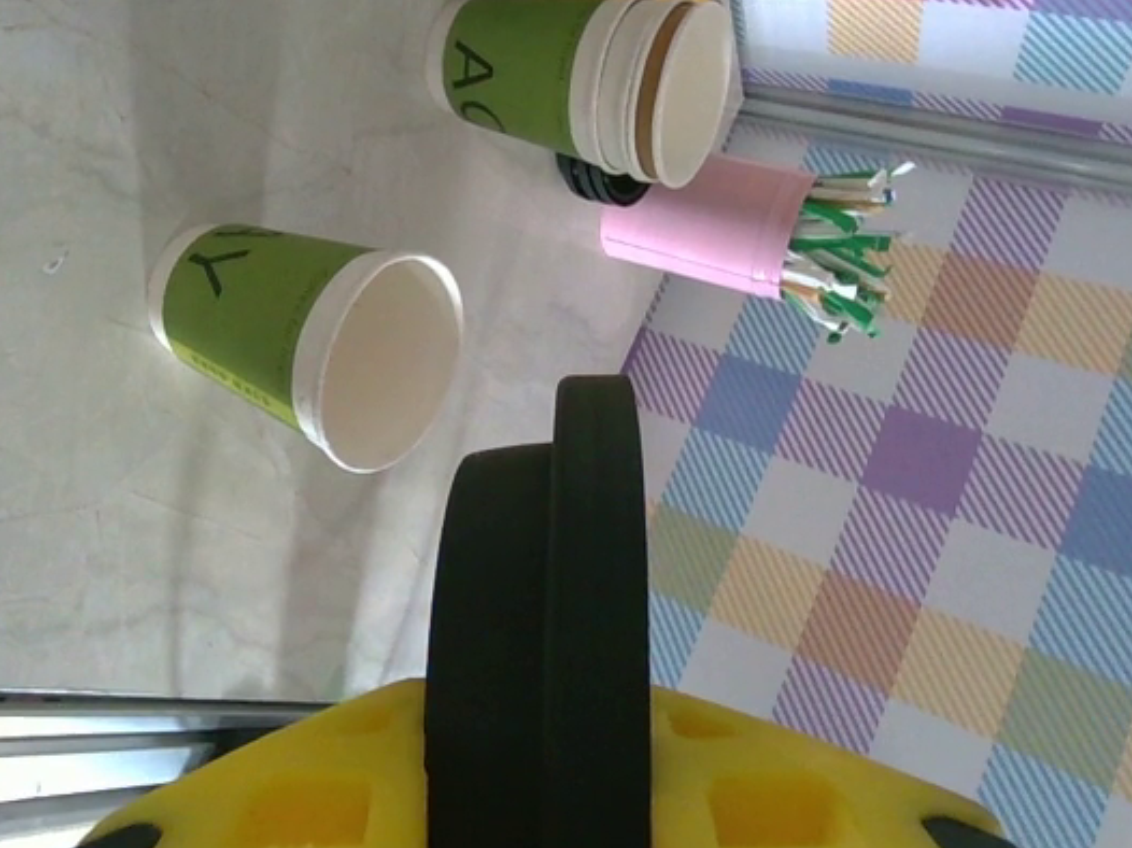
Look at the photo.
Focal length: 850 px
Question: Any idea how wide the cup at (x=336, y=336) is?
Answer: 7.0 centimeters

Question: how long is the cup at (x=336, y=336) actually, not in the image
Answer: 12.6 centimeters

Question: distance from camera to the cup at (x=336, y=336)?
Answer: 29.0 centimeters

